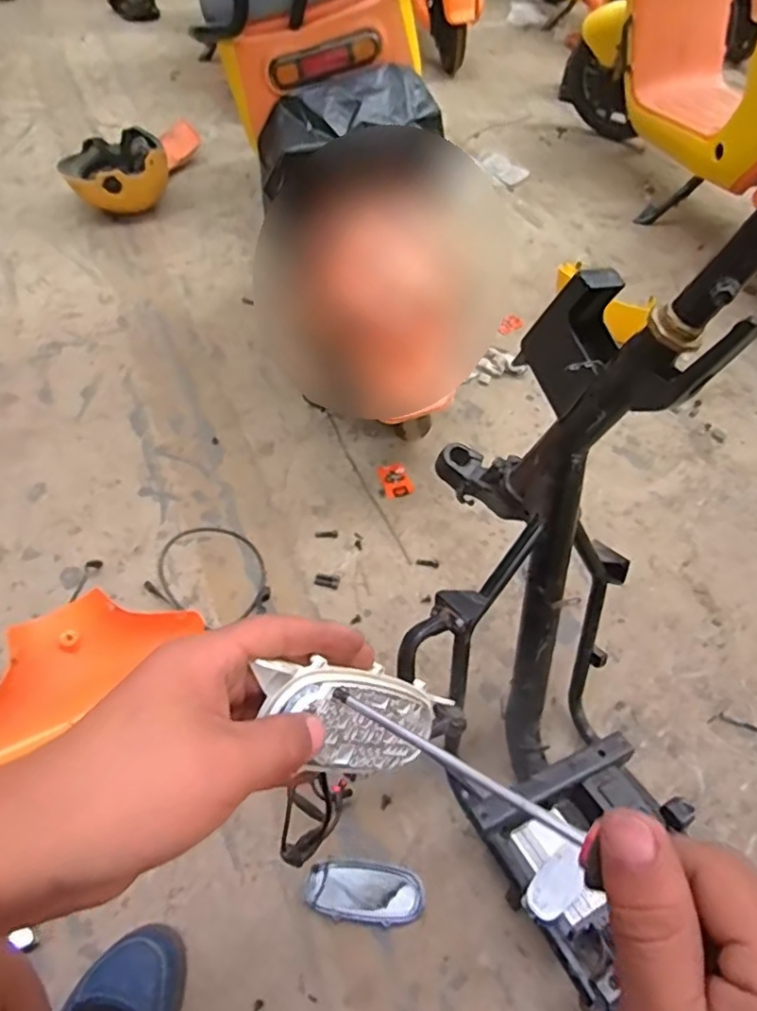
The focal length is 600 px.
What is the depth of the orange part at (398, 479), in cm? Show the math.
Edge pixels: (391, 464), (400, 497)
Actual size ≈ 6.3 cm
Apparent size = √((400 - 391)² + (497 - 464)²) = 34 px
Depth = focal length × actual size / apparent size = 600 × 6.3 / 34 = 111.2 cm
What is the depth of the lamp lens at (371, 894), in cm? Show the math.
Edge pixels: (305, 885), (424, 904)
Actual size ≈ 13.7 cm
Apparent size = √((424 - 305)² + (904 - 885)²) = 121 px
Depth = focal length × actual size / apparent size = 600 × 13.7 / 121 = 67.9 cm
